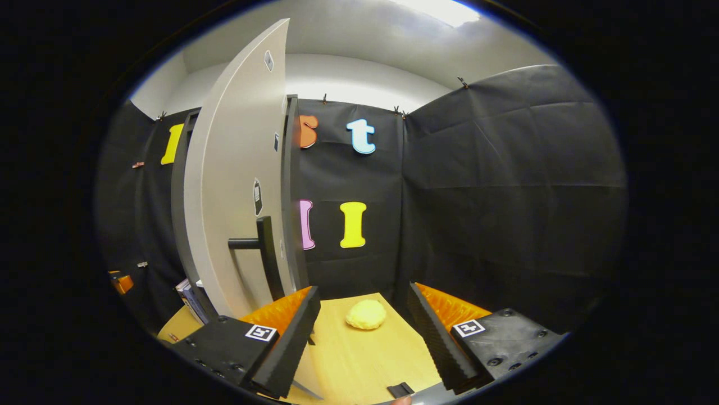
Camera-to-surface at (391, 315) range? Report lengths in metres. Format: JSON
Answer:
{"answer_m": 0.636}
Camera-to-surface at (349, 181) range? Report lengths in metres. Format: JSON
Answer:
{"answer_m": 1.029}
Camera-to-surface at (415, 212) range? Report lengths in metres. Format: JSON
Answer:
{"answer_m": 1.054}
